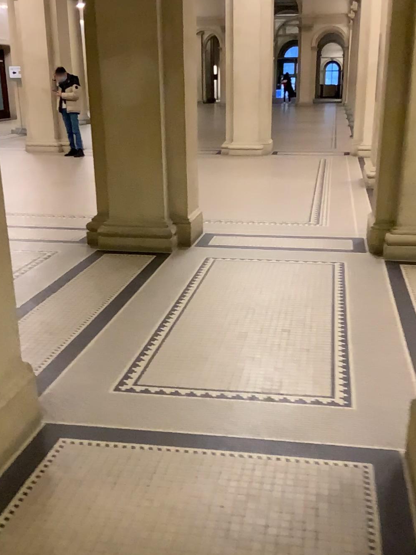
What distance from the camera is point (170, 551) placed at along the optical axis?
2.20m

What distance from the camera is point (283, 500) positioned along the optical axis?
2.46 metres

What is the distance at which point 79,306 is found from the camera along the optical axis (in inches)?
182

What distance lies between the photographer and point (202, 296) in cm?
478

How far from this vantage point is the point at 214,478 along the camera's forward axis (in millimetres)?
2622

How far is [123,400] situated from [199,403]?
14.9 inches

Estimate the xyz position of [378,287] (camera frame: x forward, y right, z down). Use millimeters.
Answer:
(4955, 1270, 74)

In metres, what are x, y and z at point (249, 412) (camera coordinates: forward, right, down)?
(3.15, 0.20, 0.65)

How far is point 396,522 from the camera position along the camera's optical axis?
7.61 ft

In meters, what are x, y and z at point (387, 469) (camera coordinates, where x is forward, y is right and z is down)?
(2.65, 0.73, 0.78)

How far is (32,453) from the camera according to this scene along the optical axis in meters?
2.82

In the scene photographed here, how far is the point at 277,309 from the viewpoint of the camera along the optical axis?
452 centimetres

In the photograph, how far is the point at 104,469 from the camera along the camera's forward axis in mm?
2700
